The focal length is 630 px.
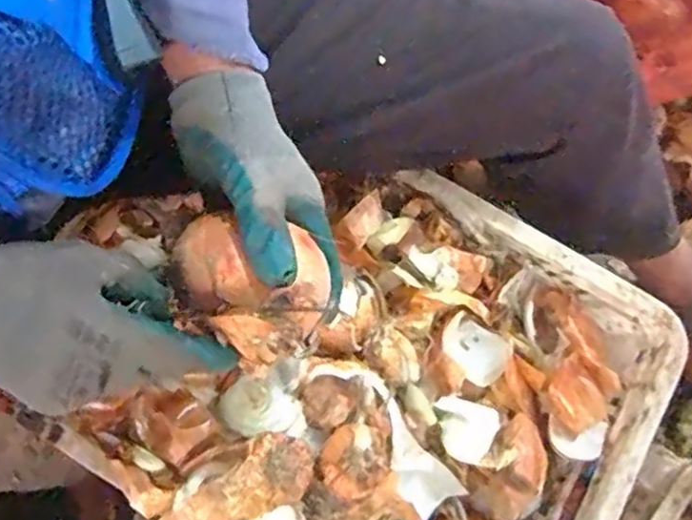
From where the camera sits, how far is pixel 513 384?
58.9 centimetres

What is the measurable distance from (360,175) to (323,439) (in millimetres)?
223

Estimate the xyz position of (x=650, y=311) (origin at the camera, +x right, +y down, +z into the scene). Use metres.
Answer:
(0.259, 0.040, 0.575)

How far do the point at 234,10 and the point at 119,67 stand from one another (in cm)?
8.4

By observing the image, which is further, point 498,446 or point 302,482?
point 498,446

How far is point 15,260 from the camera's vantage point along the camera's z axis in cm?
35.7

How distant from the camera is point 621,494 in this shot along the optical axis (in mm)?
551

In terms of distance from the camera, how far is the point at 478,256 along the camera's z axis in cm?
58.8

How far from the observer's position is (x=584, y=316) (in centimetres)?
64.0

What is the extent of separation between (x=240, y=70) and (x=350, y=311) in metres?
0.211

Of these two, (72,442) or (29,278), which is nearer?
(29,278)

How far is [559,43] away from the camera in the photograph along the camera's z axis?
46.0 centimetres

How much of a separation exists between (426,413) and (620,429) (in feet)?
0.532

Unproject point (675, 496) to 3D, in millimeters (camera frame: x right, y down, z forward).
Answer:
(272, 191, 581)

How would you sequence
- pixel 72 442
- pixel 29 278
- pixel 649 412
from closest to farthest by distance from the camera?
1. pixel 29 278
2. pixel 72 442
3. pixel 649 412

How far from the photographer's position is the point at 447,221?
1.904 ft

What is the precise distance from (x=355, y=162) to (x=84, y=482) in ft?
1.701

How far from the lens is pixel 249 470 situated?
50.1cm

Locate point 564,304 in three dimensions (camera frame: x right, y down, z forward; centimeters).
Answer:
(20.1, 3.7, 61.6)

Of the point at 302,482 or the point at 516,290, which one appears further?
the point at 516,290

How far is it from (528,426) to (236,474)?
0.821ft

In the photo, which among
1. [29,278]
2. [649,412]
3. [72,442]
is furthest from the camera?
[649,412]

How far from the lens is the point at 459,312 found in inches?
23.33
